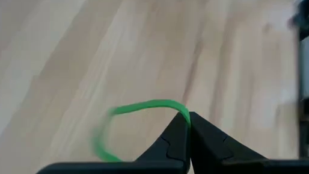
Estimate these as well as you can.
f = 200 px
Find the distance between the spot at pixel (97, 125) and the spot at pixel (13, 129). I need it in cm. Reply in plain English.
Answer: approx 8.6 centimetres
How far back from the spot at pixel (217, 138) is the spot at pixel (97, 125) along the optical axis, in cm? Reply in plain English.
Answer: The spot at pixel (97, 125) is farther by 17.4 centimetres.
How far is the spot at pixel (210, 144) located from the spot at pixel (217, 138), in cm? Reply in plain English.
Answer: About 0.6 centimetres.
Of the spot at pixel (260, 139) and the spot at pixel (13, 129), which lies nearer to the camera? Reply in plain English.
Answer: That would be the spot at pixel (13, 129).
